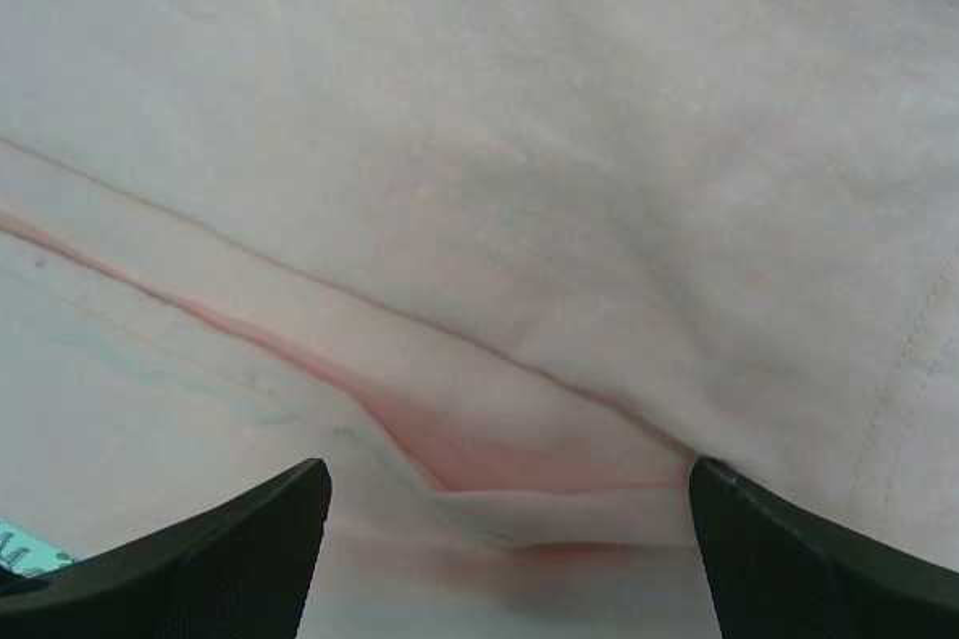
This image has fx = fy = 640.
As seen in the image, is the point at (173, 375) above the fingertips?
yes
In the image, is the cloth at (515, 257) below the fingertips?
no
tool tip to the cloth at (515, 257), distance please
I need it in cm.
5.3 centimeters
